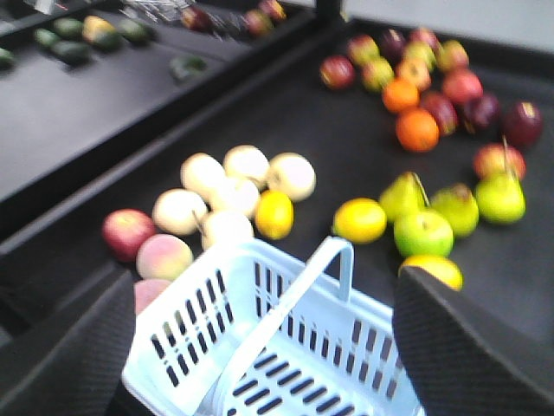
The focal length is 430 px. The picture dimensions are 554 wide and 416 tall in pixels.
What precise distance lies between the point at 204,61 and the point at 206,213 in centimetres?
58.8

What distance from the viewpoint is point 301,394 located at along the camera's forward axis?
0.522 m

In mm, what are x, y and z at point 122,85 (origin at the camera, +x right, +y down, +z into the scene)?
(-387, -281, 1156)

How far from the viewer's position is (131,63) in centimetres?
125.9

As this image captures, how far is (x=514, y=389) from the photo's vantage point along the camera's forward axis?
0.235 ft

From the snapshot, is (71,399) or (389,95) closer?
(71,399)

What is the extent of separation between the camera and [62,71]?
4.078 feet

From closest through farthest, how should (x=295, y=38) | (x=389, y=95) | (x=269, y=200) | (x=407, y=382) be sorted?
(x=407, y=382) → (x=269, y=200) → (x=389, y=95) → (x=295, y=38)

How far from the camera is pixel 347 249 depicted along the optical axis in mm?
375

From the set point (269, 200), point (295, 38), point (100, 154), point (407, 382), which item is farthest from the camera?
point (295, 38)

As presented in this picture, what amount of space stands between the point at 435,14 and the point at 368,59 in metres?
0.231

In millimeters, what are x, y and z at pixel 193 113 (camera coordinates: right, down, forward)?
(-167, -176, 983)

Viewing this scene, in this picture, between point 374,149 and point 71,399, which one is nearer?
point 71,399

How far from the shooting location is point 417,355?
10.8cm

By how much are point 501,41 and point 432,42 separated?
15.8cm

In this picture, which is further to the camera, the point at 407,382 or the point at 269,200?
the point at 269,200

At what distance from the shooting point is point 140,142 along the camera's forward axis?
88.1 centimetres

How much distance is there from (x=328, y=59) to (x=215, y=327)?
2.774 ft

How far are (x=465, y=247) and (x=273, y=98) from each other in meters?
0.578

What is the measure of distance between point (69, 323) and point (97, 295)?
0.54 inches

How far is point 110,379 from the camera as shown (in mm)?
109

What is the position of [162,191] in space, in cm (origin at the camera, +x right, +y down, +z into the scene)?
(-19.8, 0.4, 81.4)

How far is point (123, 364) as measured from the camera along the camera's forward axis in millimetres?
120
